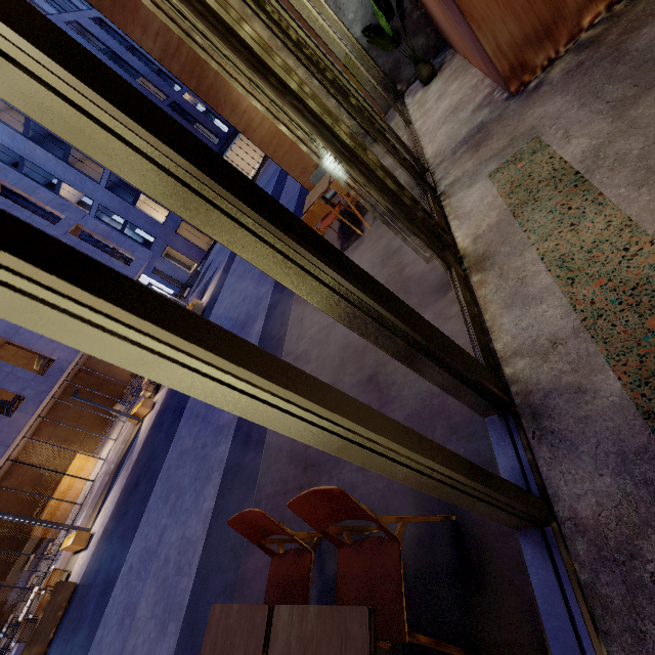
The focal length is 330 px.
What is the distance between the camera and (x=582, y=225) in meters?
2.21

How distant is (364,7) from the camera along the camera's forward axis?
6062 mm

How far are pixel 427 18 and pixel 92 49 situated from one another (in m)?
38.6

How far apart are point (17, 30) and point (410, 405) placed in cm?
266

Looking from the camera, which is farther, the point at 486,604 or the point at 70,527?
the point at 70,527

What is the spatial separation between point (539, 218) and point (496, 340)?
41.8 inches

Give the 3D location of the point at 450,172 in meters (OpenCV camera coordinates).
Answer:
(1.47, -1.84, 3.89)

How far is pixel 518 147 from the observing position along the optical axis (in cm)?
315

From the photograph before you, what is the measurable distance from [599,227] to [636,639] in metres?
2.11

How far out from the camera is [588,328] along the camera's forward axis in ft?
6.13

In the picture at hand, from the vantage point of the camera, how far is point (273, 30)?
2793 millimetres

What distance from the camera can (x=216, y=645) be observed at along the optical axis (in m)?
1.81

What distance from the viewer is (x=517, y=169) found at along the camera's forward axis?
118 inches

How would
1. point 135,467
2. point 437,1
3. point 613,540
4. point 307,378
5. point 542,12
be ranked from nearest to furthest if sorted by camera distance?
point 307,378
point 613,540
point 542,12
point 437,1
point 135,467

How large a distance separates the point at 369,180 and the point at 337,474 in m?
2.40

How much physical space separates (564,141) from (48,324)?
142 inches

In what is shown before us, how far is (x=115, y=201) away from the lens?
3150 centimetres

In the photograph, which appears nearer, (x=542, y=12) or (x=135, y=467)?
(x=542, y=12)

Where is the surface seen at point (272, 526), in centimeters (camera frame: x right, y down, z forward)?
(-34, 124, 204)

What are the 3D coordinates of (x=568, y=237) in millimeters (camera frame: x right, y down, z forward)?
(1659, -616, 2254)

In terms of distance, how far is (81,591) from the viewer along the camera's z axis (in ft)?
28.7

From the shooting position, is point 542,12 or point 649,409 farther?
point 542,12

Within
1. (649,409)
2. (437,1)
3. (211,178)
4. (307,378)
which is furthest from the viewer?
(437,1)
